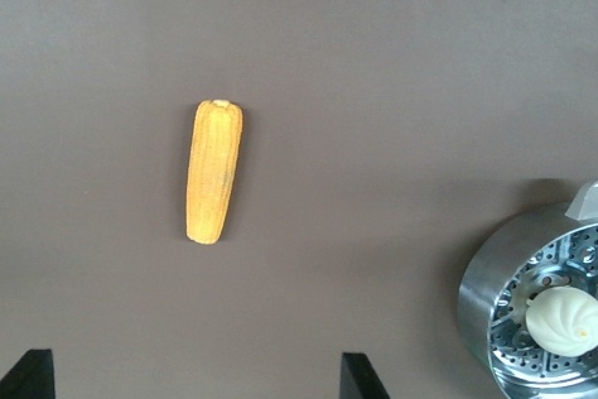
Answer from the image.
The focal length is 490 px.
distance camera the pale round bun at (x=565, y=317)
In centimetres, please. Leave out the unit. 54.0
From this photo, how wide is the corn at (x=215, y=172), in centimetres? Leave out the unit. 4.9
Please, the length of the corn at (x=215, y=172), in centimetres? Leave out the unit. 15.8
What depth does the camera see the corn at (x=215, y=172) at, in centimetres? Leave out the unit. 50.5
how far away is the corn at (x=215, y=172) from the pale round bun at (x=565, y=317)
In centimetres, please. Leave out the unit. 42.4
